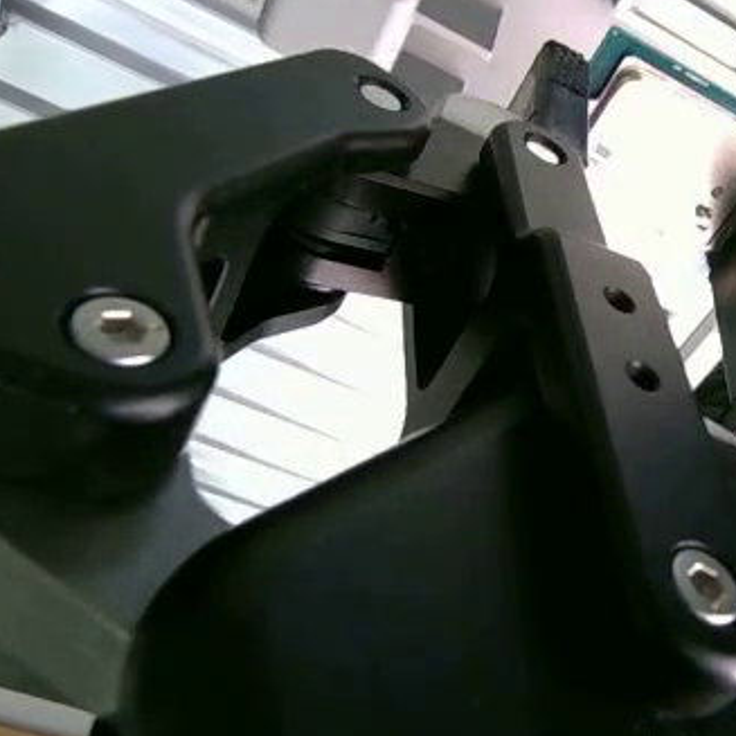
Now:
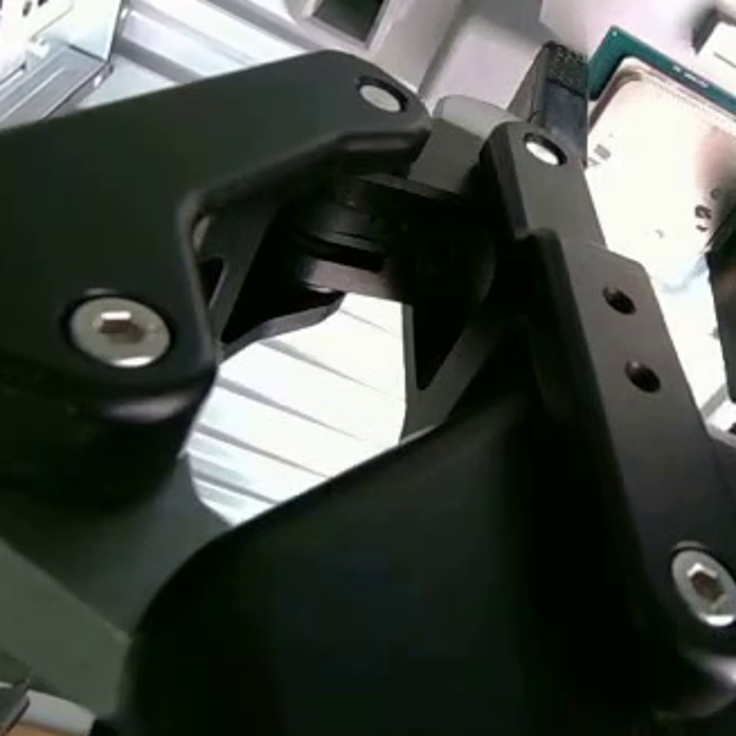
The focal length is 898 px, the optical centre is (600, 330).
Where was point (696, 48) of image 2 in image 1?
[613, 2]
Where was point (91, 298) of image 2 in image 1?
on the gripper
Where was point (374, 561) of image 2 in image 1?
on the gripper
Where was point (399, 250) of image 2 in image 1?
on the gripper
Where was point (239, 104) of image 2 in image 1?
on the gripper
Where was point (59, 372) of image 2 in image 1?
on the gripper
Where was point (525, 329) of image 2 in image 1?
on the gripper
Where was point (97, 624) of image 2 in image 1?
on the gripper
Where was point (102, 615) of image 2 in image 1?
on the gripper
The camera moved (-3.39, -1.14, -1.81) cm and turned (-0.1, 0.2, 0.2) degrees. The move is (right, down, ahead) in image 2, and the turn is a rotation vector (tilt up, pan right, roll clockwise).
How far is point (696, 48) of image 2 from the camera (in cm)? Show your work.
Match in image 1: (613, 2)
Lens distortion: small
Corrected for the turn = (613, 2) rotated by (0.1, -0.2, -0.2) degrees = (609, 0)
Shift in x = 609 - 696 = -87 px
Pixels from centre = 609 - 600 = 9 px
Depth = (focal length · move right - pixels from centre · move ahead) / shift = (898 · (-3.39) - 9 · (-1.81)) / (-87) = (-3044.22 - (-16.29)) / (-87) = -3027.93 / (-87) = 34.8 cm
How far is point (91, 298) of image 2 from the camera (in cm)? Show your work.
Match in image 1: it moves with the camera, so can't triangulate
Depth by eye ≈ 6.6 cm
